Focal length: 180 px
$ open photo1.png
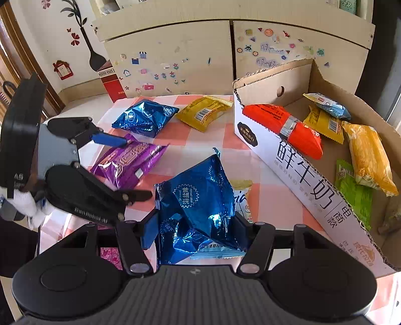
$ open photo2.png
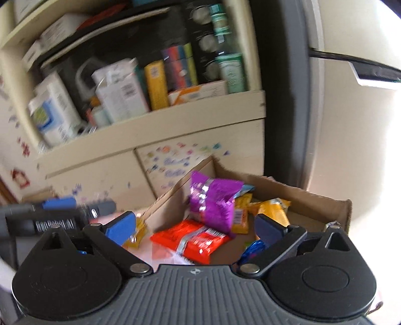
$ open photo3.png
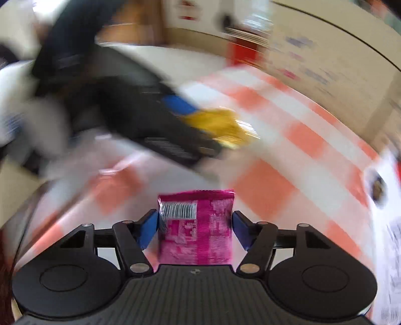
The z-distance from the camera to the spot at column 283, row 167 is 19 cm.
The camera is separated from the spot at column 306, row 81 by 28 cm.
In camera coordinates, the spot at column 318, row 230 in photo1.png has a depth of 17 cm.
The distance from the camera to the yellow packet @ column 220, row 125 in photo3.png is 19 cm.
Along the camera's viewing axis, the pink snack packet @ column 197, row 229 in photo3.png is 12 cm out.
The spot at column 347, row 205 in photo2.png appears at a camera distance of 21 cm.
